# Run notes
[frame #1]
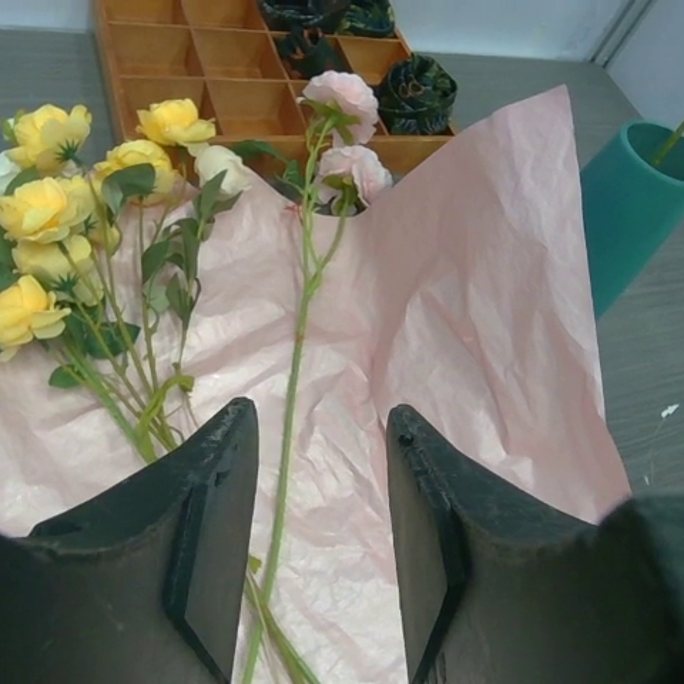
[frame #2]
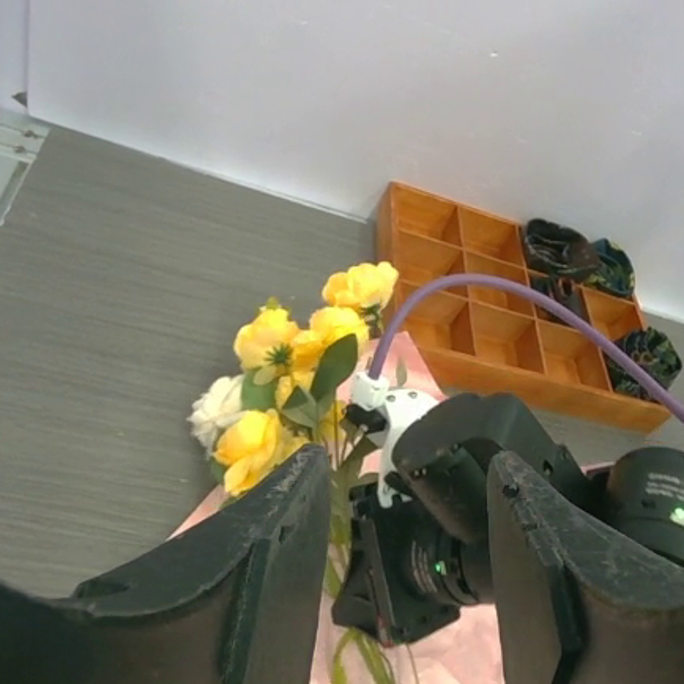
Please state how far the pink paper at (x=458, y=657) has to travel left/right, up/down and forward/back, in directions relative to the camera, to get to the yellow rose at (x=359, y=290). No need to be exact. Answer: Left 77 mm, up 287 mm and forward 7 mm.
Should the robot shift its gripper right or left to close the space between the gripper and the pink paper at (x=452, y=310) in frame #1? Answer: Right.
